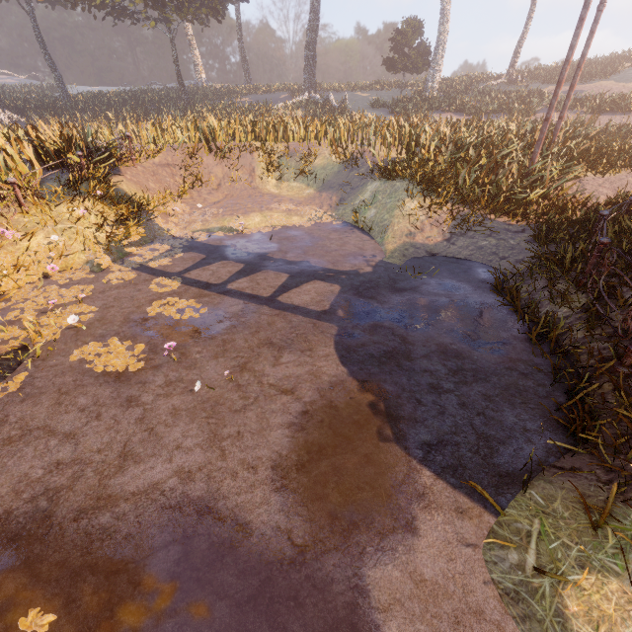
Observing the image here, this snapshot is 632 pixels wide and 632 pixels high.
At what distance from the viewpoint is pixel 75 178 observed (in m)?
8.21

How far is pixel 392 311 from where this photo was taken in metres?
5.87

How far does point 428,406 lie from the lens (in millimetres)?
4008

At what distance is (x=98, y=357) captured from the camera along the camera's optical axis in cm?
478

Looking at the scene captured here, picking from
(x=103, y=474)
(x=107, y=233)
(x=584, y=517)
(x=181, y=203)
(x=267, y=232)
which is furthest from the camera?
(x=181, y=203)

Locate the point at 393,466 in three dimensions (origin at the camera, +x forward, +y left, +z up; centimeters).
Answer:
(333, -82, -159)

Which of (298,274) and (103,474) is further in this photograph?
(298,274)

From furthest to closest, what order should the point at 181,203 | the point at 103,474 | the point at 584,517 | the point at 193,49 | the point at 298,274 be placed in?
the point at 193,49, the point at 181,203, the point at 298,274, the point at 103,474, the point at 584,517

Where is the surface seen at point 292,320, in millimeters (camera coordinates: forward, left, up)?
(5621, 413, -79)

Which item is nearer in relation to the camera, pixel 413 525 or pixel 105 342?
pixel 413 525

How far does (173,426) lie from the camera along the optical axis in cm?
376

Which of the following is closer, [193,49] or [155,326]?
[155,326]

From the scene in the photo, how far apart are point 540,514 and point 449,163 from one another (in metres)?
10.8

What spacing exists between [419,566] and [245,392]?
2.61 meters

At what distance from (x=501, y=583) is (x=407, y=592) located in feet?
2.47

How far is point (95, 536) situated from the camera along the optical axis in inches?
110

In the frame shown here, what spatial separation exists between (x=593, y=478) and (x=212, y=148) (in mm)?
14049

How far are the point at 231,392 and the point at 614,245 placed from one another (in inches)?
283

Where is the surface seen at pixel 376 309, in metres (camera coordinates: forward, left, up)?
(5.93, -1.14, 0.12)

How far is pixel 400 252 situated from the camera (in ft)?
26.4

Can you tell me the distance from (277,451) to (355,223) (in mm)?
8250

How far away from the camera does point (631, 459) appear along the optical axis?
9.99ft

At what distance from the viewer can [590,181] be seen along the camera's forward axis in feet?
32.4
